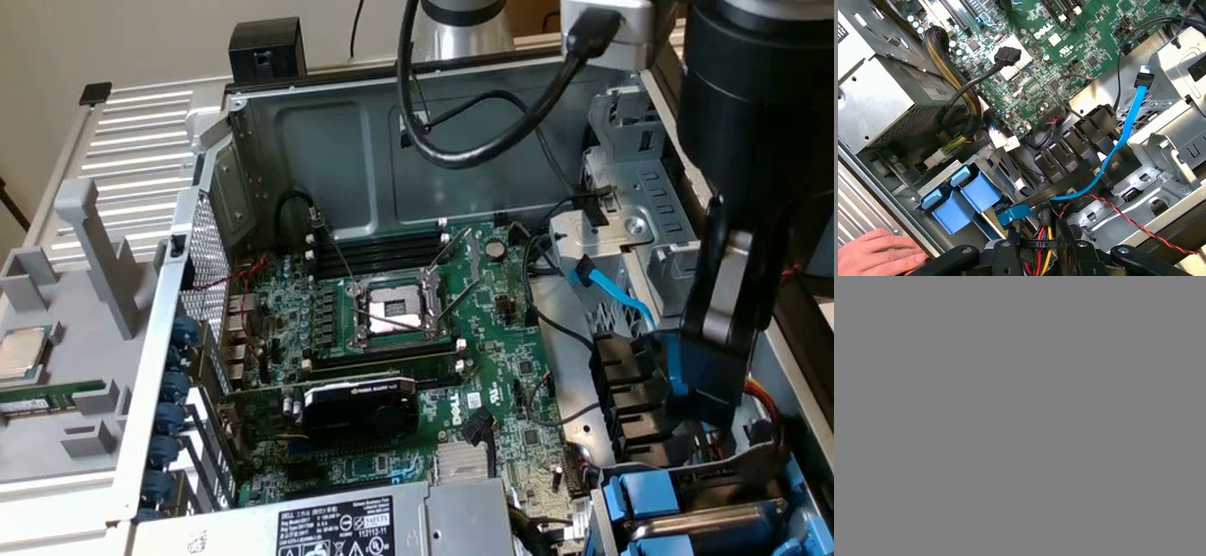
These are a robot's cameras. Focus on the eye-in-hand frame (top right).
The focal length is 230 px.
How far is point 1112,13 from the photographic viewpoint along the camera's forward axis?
28.9cm

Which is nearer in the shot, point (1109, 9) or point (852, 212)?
point (1109, 9)

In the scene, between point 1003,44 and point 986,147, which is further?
point 1003,44

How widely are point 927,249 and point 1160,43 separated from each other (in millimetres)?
366

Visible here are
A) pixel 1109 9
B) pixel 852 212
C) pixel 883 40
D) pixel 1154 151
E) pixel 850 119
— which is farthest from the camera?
pixel 852 212

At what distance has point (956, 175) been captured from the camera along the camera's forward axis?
0.179 meters

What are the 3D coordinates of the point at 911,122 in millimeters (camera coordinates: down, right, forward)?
(-16, -96, 196)

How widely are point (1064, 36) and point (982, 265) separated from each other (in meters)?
0.284

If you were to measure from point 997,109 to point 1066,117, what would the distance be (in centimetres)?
9.8

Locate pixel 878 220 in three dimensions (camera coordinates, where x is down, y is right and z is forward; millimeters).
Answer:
(130, -232, 361)

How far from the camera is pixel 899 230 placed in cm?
36.2

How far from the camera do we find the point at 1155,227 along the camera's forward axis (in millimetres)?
172

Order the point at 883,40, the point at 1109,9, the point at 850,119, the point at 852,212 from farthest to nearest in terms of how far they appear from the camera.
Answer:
the point at 852,212
the point at 1109,9
the point at 883,40
the point at 850,119

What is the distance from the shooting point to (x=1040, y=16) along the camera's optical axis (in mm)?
291

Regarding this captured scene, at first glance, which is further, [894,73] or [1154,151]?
[1154,151]

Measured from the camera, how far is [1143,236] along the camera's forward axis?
173mm

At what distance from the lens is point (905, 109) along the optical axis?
0.165 m

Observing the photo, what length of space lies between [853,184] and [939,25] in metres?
0.279

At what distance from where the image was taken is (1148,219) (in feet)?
0.596

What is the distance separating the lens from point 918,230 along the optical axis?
176 millimetres

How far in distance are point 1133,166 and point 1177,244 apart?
0.276ft

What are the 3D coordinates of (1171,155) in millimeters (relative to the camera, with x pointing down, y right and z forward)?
(11, 115, 173)

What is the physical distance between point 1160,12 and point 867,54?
333 millimetres
